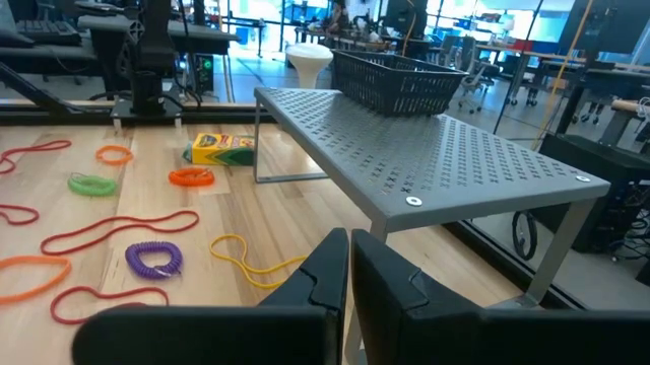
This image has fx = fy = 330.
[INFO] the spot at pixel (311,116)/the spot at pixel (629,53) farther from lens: the spot at pixel (629,53)
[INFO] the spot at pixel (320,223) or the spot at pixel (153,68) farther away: the spot at pixel (153,68)
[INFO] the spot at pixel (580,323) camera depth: 0.04 m
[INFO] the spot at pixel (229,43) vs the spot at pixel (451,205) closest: the spot at pixel (451,205)
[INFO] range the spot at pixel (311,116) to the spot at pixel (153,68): 0.44 m
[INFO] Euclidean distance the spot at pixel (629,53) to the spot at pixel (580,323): 2.97 m
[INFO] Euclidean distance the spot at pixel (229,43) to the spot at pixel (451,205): 1.15 m
